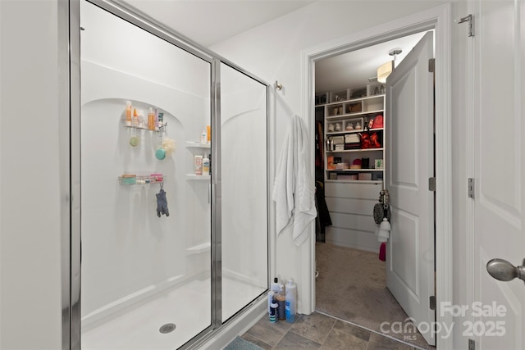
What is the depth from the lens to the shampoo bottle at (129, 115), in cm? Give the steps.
Opposite edges: (128, 100), (128, 126)
Physical span parallel to the image plane ≈ 20.3 cm
Apparent span = 126 − 100 = 26 px
Focal length ≈ 250 px
Depth = focal length × physical span ÷ apparent span = 250 × 20.3 ÷ 26 = 195.2 cm
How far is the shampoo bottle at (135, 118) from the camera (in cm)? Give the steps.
Opposite edges: (135, 108), (135, 127)
Physical span parallel to the image plane ≈ 15.4 cm
Apparent span = 127 − 108 = 19 px
Depth = focal length × physical span ÷ apparent span = 250 × 15.4 ÷ 19 = 202.6 cm
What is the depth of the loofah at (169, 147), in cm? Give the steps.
Opposite edges: (167, 137), (167, 156)
Physical span parallel to the image plane ≈ 17.6 cm
Apparent span = 156 − 137 = 19 px
Depth = focal length × physical span ÷ apparent span = 250 × 17.6 ÷ 19 = 231.6 cm
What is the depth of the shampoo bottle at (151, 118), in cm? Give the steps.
Opposite edges: (151, 107), (151, 130)
Physical span parallel to the image plane ≈ 19.5 cm
Apparent span = 130 − 107 = 23 px
Depth = focal length × physical span ÷ apparent span = 250 × 19.5 ÷ 23 = 212.0 cm
